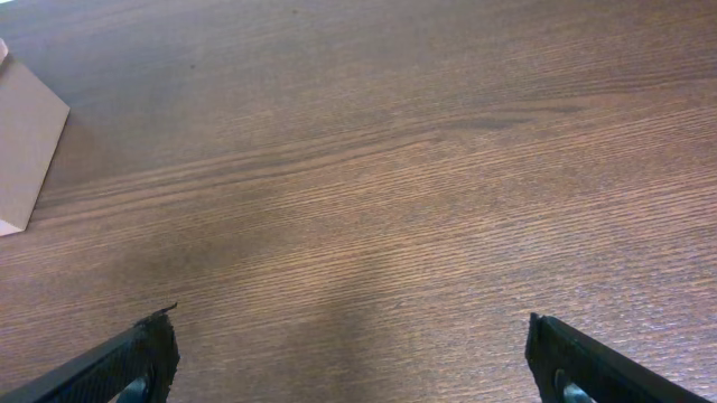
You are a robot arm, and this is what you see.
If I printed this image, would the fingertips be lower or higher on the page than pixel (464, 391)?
higher

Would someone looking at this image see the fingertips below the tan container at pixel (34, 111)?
yes

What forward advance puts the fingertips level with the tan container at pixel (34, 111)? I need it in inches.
approximately 8.7 in

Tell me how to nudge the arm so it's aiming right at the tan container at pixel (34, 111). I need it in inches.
left by 10.3 in / up by 0.6 in

